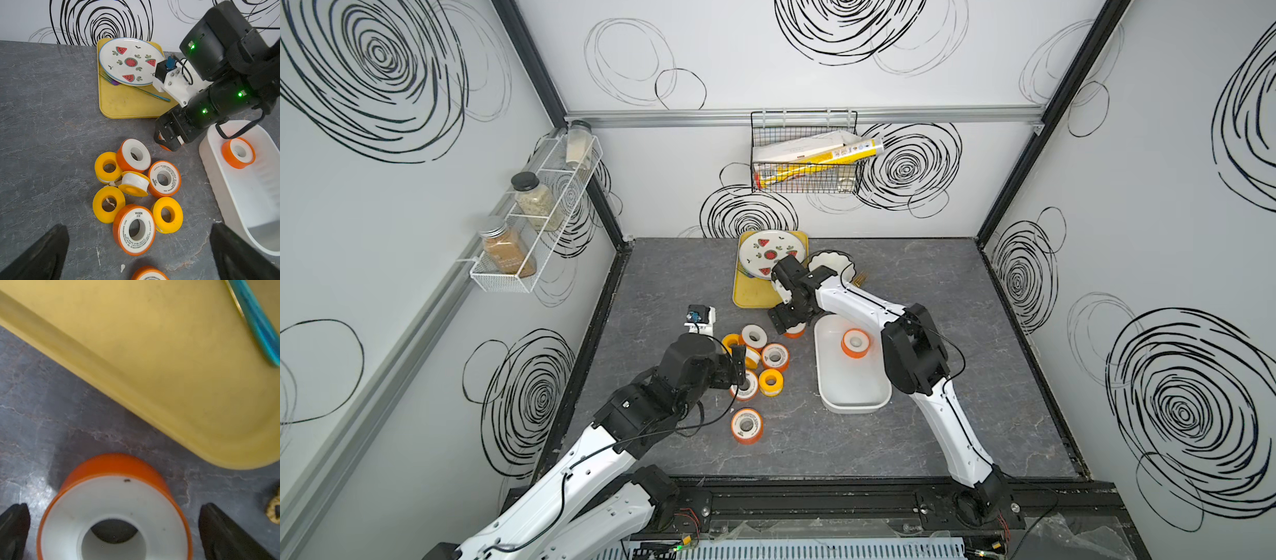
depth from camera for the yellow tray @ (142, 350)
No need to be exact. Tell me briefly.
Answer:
10 centimeters or so.
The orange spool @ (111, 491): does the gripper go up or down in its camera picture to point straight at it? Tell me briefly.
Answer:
Direction: up.
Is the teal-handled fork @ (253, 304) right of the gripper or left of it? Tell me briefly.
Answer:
Hmm, right.
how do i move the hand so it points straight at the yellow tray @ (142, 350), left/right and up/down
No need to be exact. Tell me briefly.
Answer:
Move the gripper 1 centimeter right and 7 centimeters up.
